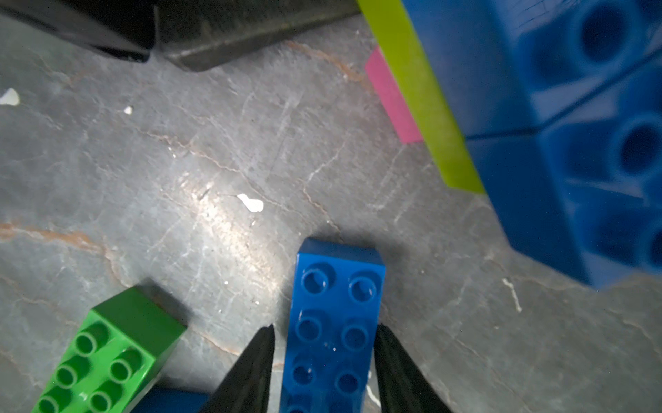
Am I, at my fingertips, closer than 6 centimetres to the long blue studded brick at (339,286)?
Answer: Yes.
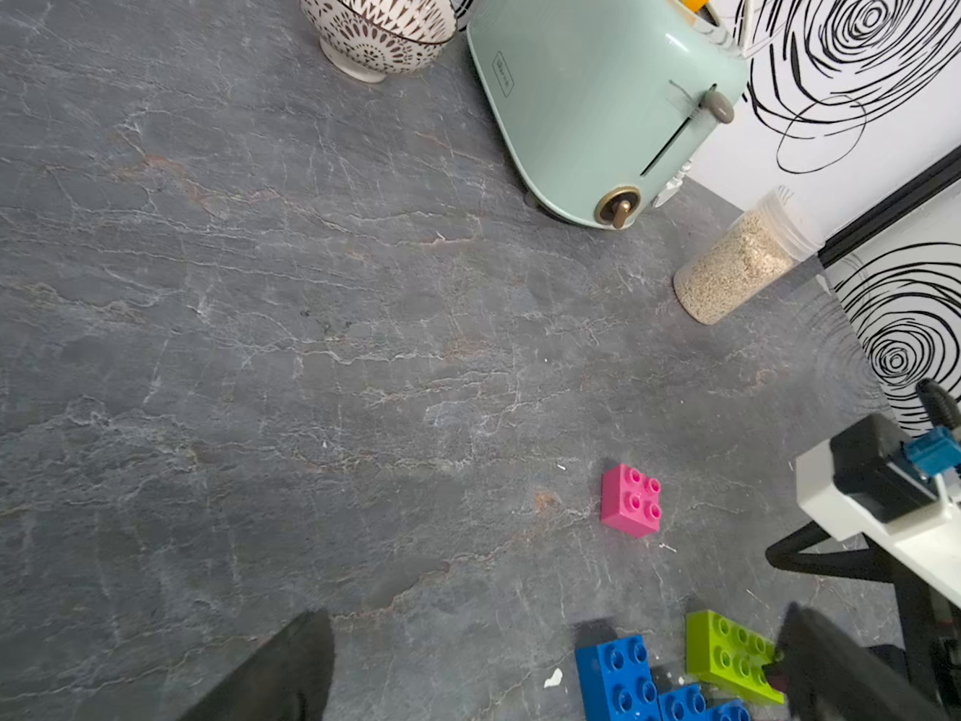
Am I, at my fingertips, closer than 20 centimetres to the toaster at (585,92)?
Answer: No.
